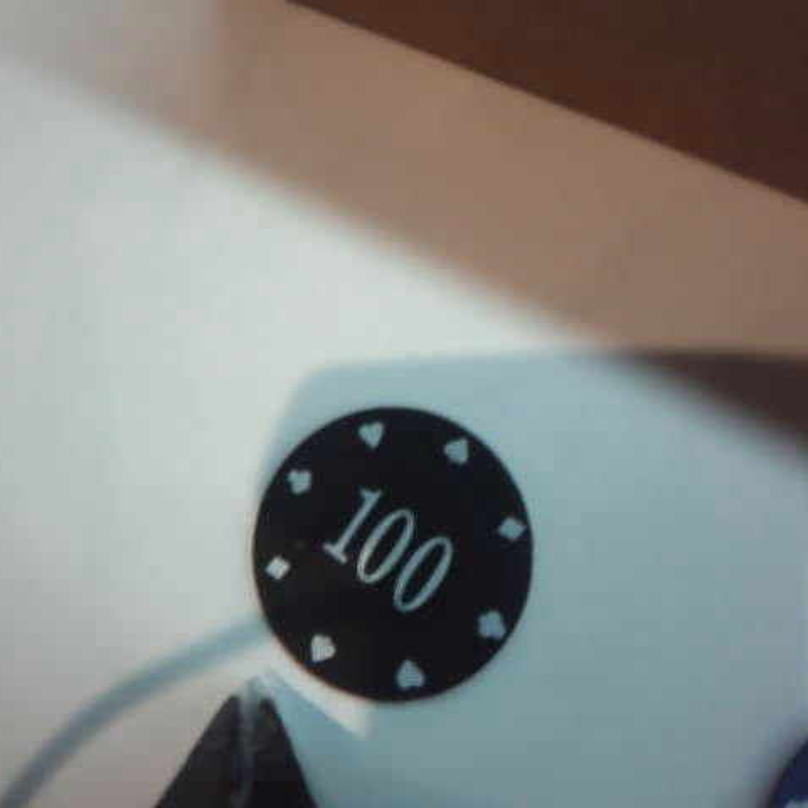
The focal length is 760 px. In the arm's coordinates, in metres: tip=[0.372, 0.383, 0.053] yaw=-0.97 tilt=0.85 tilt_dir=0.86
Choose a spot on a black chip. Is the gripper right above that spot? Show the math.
Black chip: at (391, 551)
Going straight down, the gripper lands at: (279, 691)
Gap right in the picture: about 0.015 m
Gap up in the picture: about 0.019 m
Picture right, in the arm's axes = (cos(yaw), sin(yaw)) = (cos(-0.97), sin(-0.97)) = (0.565, -0.825)
Picture up, in the arm's axes = (-sin(yaw), cos(yaw)) = (0.825, 0.565)
Move = gap right * picture right + gap up * picture up = 0.015 * (0.565, -0.825) + 0.019 * (0.825, 0.565) = (0.024, -0.002) m
New position = tip + move = (0.372, 0.383) + (0.024, -0.002) = (0.396, 0.381) m
Length of the move = sqrt(0.024^2 + (-0.002)^2) = 0.024 m
Lined up (within 0.02 m)? 0.024 >= 0.02, so no
